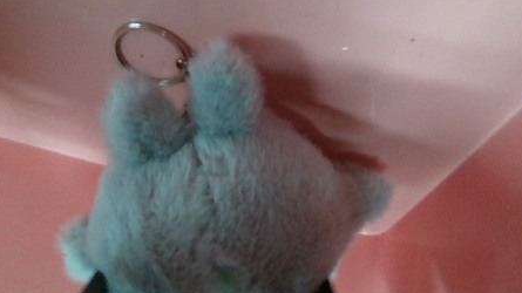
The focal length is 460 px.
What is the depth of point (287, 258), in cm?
11.7
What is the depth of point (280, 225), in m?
0.12
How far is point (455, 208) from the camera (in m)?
0.15
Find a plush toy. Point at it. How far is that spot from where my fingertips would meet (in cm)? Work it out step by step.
Where the fingertips would meet: at (212, 276), depth ≈ 16.4 cm
Plush toy: at (222, 219), depth ≈ 11.5 cm
Ahead = object depth - fingertip depth = 11.5 - 16.4 = -4.9 cm
Right of the fingertips ≈ 0.6 cm
Down from the fingertips ≈ -3.2 cm
Straight-line distance = √(ahead² + right² + down²) = √((-4.9)² + 0.6² + (-3.2)²) = 5.9 cm
